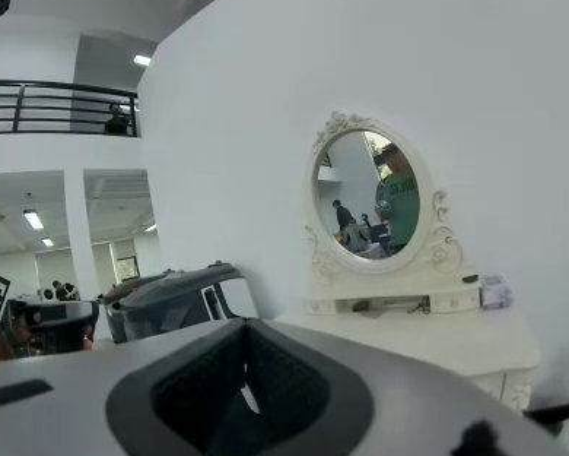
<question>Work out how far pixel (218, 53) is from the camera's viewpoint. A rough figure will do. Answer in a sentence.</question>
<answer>Pixel (218, 53) has a depth from the camera of 134cm.</answer>
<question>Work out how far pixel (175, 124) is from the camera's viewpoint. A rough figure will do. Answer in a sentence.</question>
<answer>Pixel (175, 124) has a depth from the camera of 182cm.</answer>
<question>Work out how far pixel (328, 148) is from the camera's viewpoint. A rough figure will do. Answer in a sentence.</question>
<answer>Pixel (328, 148) has a depth from the camera of 101cm.</answer>
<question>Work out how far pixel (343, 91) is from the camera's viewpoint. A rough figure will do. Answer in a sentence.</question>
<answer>Pixel (343, 91) has a depth from the camera of 90cm.</answer>
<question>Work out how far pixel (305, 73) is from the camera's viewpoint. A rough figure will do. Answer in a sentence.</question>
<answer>Pixel (305, 73) has a depth from the camera of 99cm.</answer>
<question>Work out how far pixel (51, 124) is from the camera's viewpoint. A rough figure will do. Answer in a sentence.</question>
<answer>Pixel (51, 124) has a depth from the camera of 176cm.</answer>
